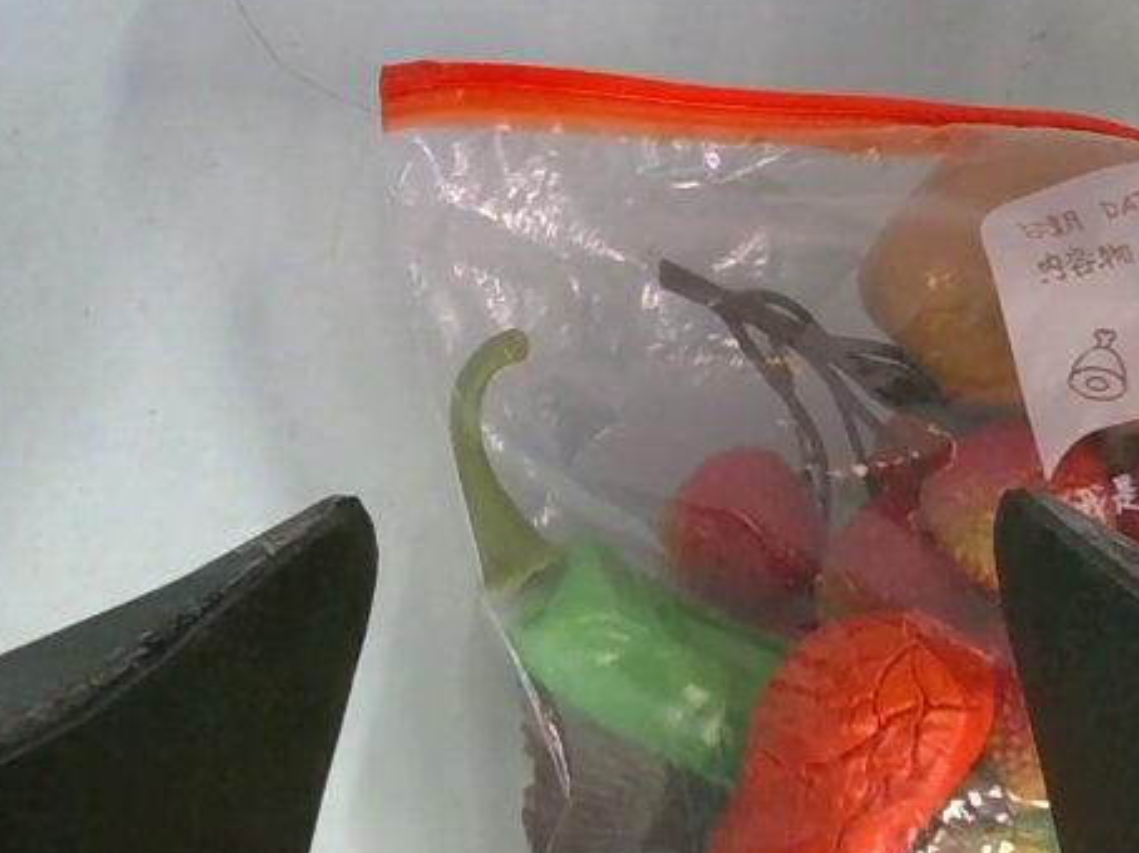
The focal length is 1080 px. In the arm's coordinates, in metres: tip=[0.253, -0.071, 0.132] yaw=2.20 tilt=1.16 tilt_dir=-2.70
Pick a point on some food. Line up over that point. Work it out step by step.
Food: pixel (874, 713)
Spot straight below the gripper: (532, 569)
Gap right in the picture ≈ 0.049 m
Gap up in the picture ≈ -0.028 m
Picture right, in the arm's axes = (cos(yaw), sin(yaw)) = (cos(2.20), sin(2.20)) = (-0.589, 0.808)
Picture up, in the arm's axes = (-sin(yaw), cos(yaw)) = (-0.808, -0.589)
Move = gap right × picture right + gap up × picture up = 0.049 × (-0.589, 0.808) + (-0.028) × (-0.808, -0.589) = (-0.006, 0.056) m
New position = tip + move = (0.253, -0.071) + (-0.006, 0.056) = (0.247, -0.015) m
Distance to move = √((-0.006)² + 0.056²) = 0.056 m
Lined up already (within 0.02 m)? 0.056 ≥ 0.02, so no
